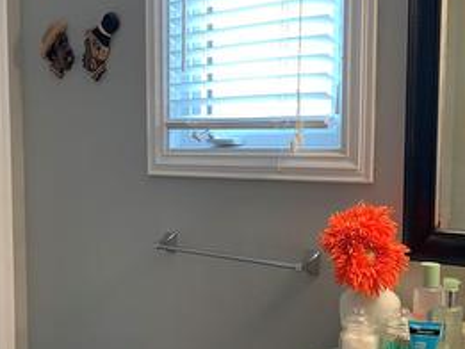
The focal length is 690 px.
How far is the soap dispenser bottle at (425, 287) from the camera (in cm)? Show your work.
Opposite edges: (429, 261), (426, 320)
Physical span ≈ 11.4 cm
Span in pixels = sqrt((429 - 426)^2 + (320 - 261)^2) = 59 px
Distance = focal length * physical span / span in pixels = 690 * 11.4 / 59 = 133.3 cm
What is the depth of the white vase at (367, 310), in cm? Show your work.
Opposite edges: (339, 307), (402, 309)
Physical span ≈ 12.3 cm
Span in pixels = sqrt((402 - 339)^2 + (309 - 307)^2) = 63 px
Distance = focal length * physical span / span in pixels = 690 * 12.3 / 63 = 134.7 cm
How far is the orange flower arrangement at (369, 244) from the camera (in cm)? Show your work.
Opposite edges: (349, 207), (384, 292)
Physical span ≈ 17.6 cm
Span in pixels = sqrt((384 - 349)^2 + (292 - 207)^2) = 92 px
Distance = focal length * physical span / span in pixels = 690 * 17.6 / 92 = 132.0 cm
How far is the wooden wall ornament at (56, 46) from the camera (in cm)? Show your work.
Opposite edges: (50, 24), (63, 77)
Physical span ≈ 17.1 cm
Span in pixels = sqrt((63 - 50)^2 + (77 - 24)^2) = 55 px
Distance = focal length * physical span / span in pixels = 690 * 17.1 / 55 = 214.5 cm
